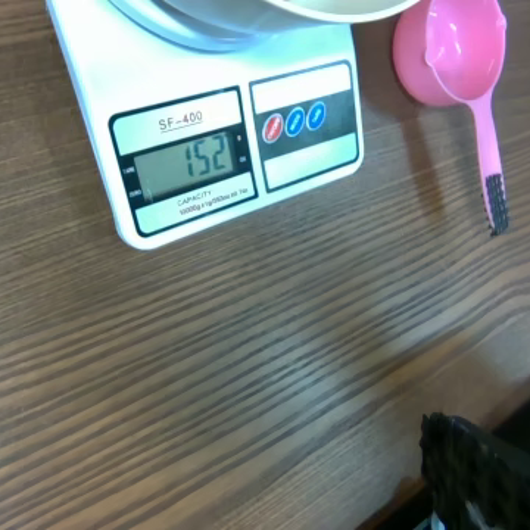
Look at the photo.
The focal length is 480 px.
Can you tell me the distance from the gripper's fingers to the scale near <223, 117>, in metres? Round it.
That's about 0.16 m.

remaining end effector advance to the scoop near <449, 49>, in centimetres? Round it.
The scoop near <449, 49>: 26 cm.

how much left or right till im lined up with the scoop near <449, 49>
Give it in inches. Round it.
Around 6 in to the right.

